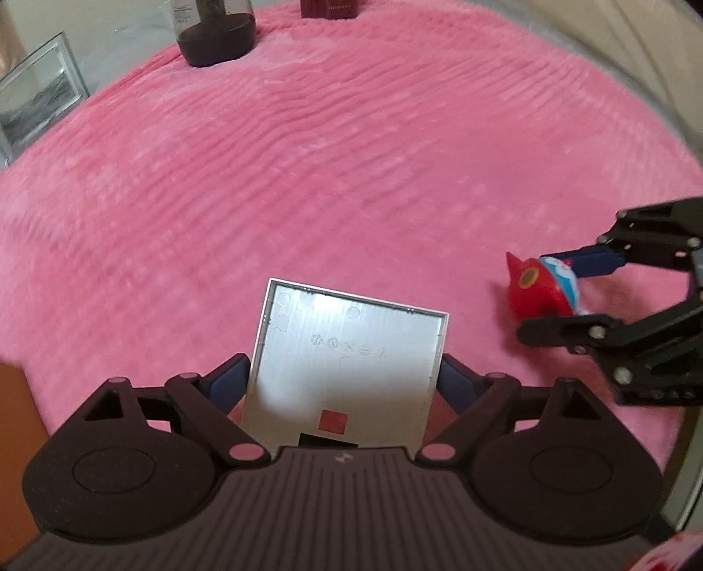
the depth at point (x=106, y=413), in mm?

About 68 millimetres from the camera.

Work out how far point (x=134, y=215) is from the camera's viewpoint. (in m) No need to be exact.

Point (x=134, y=215) sits about 0.24 metres away.

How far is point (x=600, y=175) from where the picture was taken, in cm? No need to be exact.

Roughly 28 centimetres.

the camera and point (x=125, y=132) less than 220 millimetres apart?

no

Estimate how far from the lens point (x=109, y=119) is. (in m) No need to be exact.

It's about 0.32 metres away.

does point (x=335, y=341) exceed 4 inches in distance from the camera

yes

